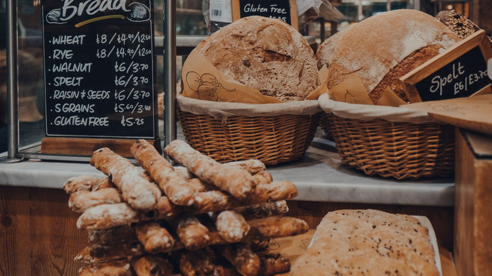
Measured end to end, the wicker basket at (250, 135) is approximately 0.3 m.
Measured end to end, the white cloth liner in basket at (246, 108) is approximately 0.4 m.
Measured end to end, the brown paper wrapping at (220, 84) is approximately 0.4 m.
